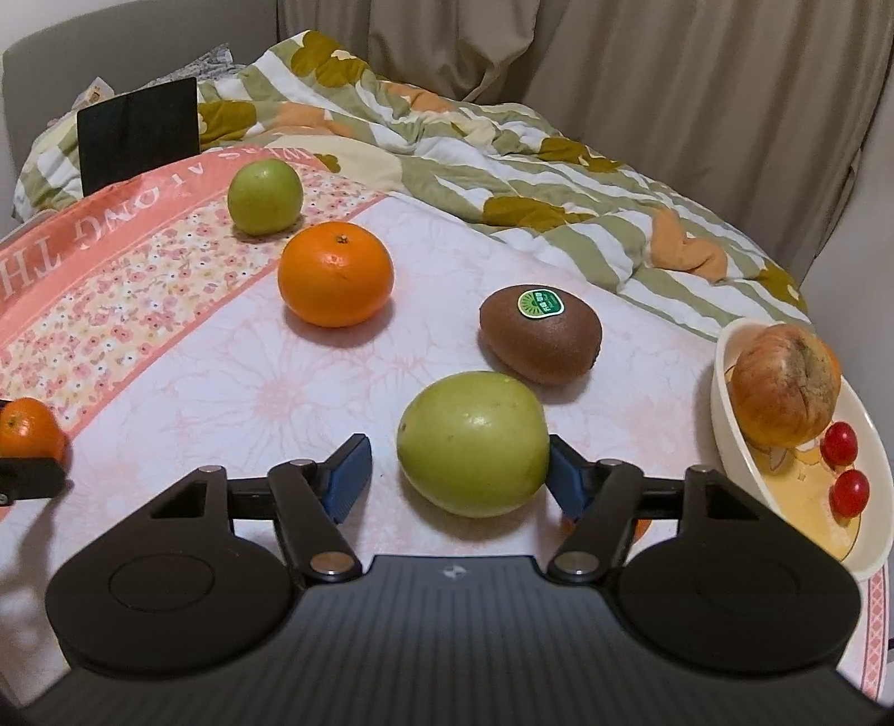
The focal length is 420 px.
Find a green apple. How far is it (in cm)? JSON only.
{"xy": [473, 437], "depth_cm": 11.6}
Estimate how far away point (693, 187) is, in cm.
112.9
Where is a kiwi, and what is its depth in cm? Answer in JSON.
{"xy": [541, 331], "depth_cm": 18.5}
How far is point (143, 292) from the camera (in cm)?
19.8
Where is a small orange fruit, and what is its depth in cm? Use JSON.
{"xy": [336, 271], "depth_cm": 18.4}
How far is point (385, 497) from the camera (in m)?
0.153
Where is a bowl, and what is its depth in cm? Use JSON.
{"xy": [752, 482], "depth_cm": 14.6}
